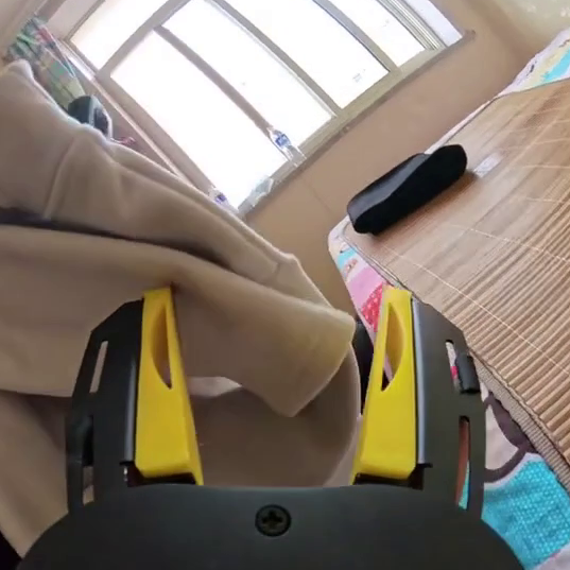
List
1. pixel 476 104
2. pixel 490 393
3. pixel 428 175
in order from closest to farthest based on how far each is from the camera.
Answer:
pixel 490 393 → pixel 428 175 → pixel 476 104

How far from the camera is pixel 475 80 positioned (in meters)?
1.474

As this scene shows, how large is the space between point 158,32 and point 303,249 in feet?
6.828

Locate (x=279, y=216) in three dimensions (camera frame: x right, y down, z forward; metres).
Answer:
(-0.034, -0.469, 1.984)

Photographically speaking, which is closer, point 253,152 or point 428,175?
point 428,175

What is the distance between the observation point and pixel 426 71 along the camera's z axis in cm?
155.5

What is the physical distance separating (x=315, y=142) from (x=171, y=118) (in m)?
1.107

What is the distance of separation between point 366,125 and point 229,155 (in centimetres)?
97.9

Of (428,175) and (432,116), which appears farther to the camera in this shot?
(432,116)

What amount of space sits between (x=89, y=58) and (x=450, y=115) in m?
2.818

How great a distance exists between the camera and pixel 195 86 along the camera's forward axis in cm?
186.9

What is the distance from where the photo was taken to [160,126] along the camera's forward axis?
1.920 meters

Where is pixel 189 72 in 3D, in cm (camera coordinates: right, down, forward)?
(-69.8, -159.8, 183.1)

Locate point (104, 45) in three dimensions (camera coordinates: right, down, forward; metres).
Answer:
(-1.469, -2.012, 1.702)

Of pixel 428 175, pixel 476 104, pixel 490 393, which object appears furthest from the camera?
pixel 476 104

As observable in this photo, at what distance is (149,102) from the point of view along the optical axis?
1.890m

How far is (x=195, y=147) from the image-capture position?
79.08 inches

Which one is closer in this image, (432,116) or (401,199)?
(401,199)

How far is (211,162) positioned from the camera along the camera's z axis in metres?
2.042

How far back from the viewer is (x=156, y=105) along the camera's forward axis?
75.00 inches

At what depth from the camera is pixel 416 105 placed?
163.1 cm

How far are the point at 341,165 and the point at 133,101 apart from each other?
1.643m

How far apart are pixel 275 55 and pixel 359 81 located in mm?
629
